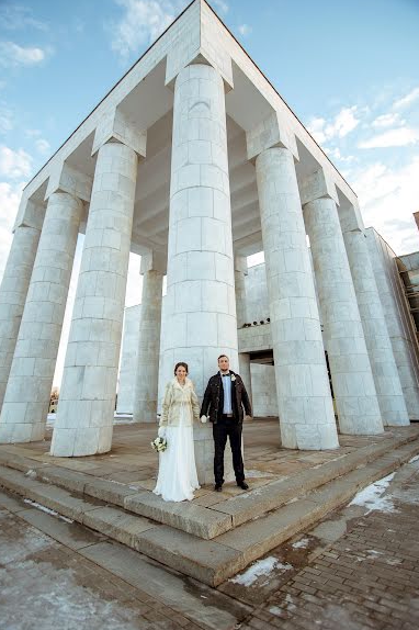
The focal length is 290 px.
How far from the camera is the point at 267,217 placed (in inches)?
417

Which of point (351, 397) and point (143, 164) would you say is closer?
point (351, 397)

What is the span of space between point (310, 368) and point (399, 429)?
6.93 meters

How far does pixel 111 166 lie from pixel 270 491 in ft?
36.1

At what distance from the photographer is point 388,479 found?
6.33m

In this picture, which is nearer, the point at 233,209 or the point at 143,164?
the point at 143,164

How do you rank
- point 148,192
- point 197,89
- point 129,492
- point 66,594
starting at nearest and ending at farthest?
1. point 66,594
2. point 129,492
3. point 197,89
4. point 148,192

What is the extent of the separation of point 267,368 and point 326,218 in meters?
16.6

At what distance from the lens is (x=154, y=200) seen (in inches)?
719

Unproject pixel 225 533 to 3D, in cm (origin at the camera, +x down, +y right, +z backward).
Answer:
(265, 19, -351)

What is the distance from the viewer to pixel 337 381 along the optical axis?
11.9 metres

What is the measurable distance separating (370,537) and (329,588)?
140cm

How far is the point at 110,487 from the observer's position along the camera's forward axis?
16.0 ft

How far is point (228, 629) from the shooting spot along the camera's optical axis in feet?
7.29

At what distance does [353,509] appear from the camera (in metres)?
4.66

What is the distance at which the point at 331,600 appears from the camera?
98.9 inches

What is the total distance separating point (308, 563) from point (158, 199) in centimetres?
1845

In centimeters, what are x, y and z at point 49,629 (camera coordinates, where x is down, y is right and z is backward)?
(239, -121, -220)

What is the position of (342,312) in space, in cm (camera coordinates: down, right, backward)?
(-11, 556, -1223)

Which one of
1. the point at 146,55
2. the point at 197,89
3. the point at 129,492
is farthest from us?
the point at 146,55

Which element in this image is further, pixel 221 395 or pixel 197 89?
pixel 197 89

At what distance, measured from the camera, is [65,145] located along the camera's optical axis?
14273 mm

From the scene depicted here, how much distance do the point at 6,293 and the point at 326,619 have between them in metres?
16.6
